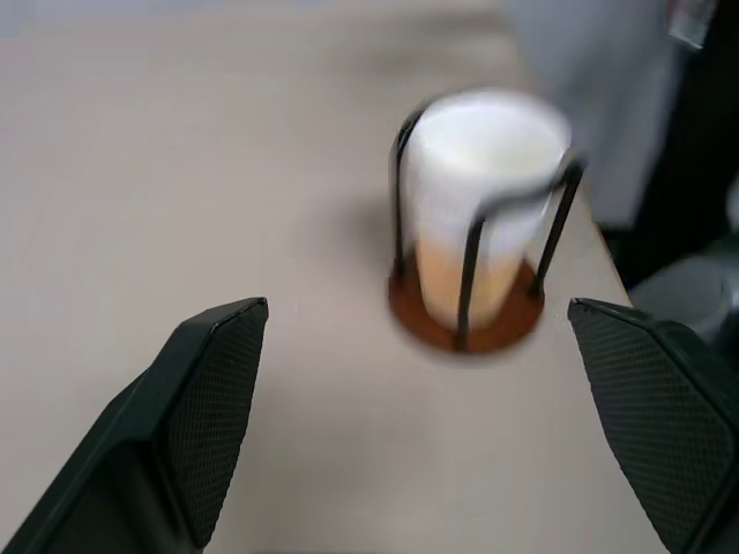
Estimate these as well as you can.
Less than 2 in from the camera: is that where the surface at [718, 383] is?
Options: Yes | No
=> No
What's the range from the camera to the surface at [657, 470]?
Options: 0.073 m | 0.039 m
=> 0.073 m
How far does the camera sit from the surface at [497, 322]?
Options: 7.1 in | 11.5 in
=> 11.5 in
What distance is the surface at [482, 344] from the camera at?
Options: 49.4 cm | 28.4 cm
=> 28.4 cm
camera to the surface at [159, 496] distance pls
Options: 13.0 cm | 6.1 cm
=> 6.1 cm
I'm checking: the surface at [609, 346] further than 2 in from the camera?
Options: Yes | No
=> Yes
